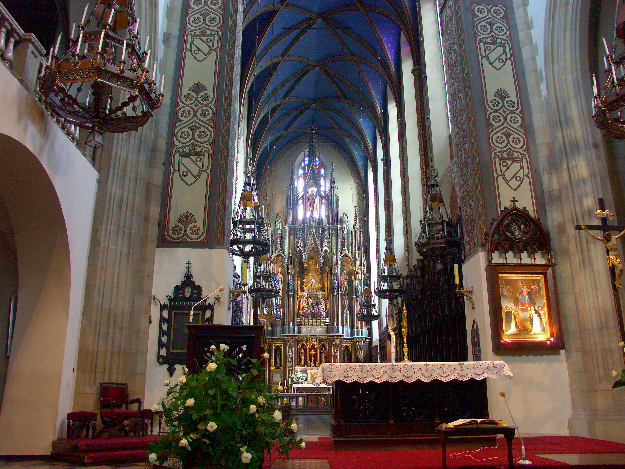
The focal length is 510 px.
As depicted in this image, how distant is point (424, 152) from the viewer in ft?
45.1

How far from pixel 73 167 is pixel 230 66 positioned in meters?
4.62

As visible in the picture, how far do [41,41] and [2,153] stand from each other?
5.39 metres

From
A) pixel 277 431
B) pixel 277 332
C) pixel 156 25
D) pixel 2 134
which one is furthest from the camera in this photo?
pixel 277 332

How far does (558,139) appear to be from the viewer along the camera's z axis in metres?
9.02

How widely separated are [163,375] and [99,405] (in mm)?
1411

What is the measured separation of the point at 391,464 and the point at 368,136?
62.0ft

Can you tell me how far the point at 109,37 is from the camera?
5914 mm

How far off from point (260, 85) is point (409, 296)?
10.5 metres

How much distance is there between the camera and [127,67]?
8.62 metres

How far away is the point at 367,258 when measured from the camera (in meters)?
24.2

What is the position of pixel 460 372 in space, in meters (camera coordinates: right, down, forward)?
(2.04, 1.90, 6.94)

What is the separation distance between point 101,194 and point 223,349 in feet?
16.8

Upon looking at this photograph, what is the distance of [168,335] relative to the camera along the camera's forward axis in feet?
28.8

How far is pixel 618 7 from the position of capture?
6769 mm

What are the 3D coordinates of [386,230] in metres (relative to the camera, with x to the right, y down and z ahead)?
(2.74, -0.15, 18.85)

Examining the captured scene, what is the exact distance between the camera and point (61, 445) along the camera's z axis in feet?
20.2

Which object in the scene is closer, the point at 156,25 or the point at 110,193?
the point at 110,193

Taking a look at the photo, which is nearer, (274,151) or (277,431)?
(277,431)

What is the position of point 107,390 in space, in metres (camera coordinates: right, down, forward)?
(-3.04, 2.31, 7.48)

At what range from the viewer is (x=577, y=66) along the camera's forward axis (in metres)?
9.12

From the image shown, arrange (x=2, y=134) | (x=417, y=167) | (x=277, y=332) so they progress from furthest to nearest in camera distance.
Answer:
(x=277, y=332) > (x=417, y=167) > (x=2, y=134)

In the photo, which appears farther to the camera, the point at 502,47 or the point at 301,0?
the point at 301,0
